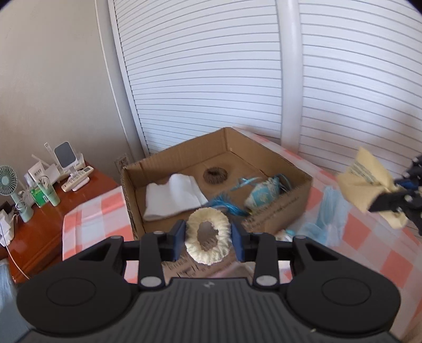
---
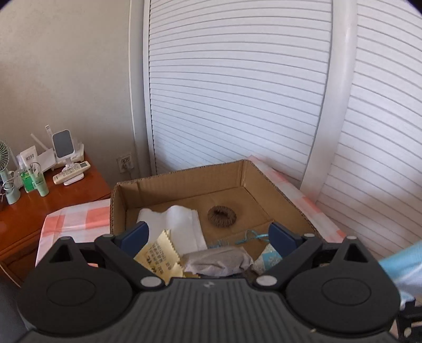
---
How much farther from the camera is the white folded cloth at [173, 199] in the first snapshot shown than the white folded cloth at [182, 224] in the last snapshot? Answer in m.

0.045 m

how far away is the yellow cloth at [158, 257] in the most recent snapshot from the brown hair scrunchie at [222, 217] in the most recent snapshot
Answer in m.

about 0.125 m

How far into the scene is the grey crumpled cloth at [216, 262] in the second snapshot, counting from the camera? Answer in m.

about 0.214 m

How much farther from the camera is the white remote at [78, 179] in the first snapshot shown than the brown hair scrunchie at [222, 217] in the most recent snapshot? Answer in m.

0.245 m

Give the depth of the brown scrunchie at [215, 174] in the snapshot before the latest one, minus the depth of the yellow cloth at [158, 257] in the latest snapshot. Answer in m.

0.147 m

